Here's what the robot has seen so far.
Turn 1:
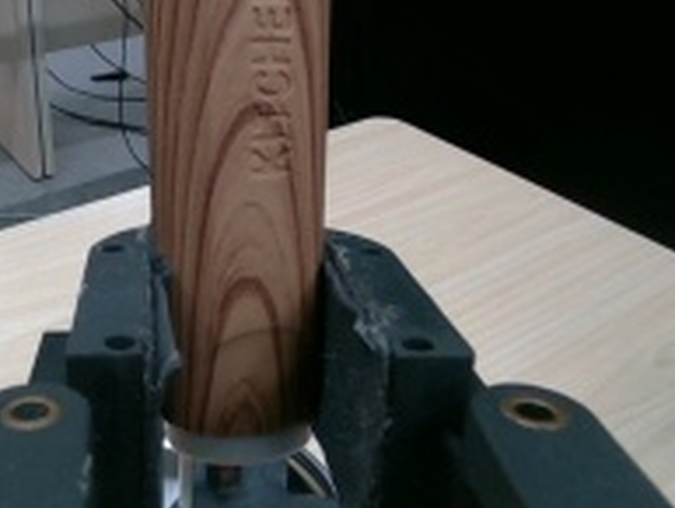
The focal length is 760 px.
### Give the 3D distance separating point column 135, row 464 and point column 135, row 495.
4 mm

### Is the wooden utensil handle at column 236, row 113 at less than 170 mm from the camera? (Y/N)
Y

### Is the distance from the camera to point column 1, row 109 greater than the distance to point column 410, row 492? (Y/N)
Y

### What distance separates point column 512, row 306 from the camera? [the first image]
543 mm

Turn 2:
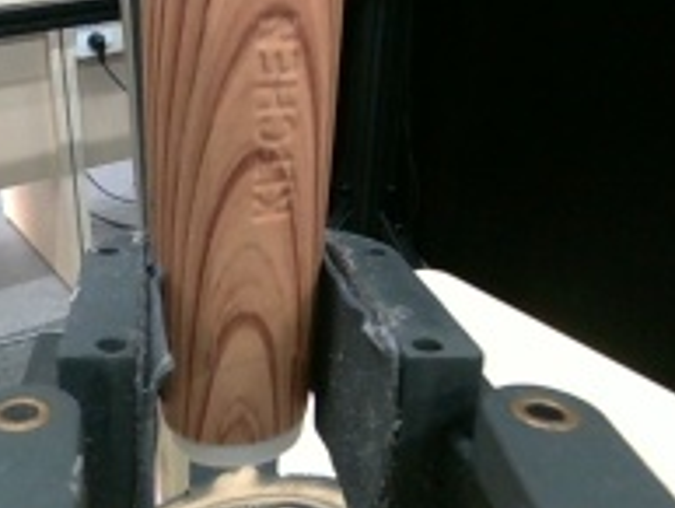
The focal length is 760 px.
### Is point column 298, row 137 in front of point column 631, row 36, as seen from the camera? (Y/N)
Y

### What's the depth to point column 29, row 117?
1558 mm

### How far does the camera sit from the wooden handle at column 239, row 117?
91 mm

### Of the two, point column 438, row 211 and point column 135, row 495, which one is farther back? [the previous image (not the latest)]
point column 438, row 211

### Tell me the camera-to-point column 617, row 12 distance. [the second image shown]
1173 mm

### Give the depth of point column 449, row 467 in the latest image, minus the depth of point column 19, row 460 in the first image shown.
22 mm

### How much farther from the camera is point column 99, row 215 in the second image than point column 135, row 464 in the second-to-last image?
2023 mm

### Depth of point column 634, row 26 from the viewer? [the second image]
1163 mm

